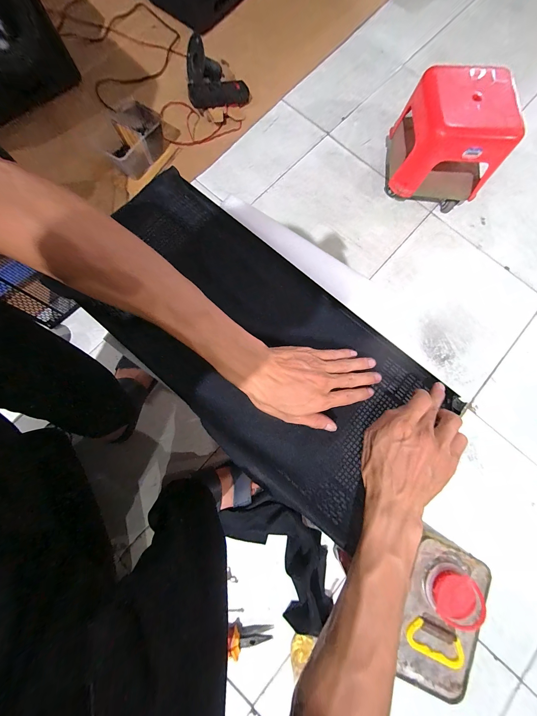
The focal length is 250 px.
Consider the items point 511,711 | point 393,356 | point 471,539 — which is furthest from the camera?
point 511,711

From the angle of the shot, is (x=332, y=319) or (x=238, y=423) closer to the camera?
(x=238, y=423)

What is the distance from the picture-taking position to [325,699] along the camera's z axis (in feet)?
0.674

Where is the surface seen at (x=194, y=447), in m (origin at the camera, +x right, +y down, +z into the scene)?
(-0.178, 0.214, 0.591)

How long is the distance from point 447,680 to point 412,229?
0.887 metres

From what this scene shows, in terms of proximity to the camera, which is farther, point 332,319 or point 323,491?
point 332,319

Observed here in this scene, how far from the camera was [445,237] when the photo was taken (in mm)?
706

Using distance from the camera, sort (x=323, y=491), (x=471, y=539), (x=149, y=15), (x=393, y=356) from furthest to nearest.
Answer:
(x=149, y=15) > (x=471, y=539) > (x=393, y=356) > (x=323, y=491)

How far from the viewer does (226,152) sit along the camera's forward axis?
0.732 meters

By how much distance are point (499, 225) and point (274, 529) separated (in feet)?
3.293

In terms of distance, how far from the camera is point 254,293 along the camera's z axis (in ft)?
1.152

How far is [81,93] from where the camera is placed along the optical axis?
2.369 feet

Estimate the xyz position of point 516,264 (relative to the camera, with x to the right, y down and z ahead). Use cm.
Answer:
(69.2, -26.1, 68.9)

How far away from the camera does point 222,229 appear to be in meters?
0.364

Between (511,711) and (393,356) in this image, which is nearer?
(393,356)

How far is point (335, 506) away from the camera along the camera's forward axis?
304 mm

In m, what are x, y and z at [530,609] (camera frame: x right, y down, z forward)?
(0.557, 0.536, 0.526)

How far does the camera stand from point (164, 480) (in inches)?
22.60

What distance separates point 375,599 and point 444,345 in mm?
610

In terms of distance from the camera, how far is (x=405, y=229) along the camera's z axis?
2.316ft

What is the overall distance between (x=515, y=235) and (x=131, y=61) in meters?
1.224

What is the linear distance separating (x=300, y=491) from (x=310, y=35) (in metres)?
1.278

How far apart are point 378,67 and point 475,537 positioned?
1.310 m
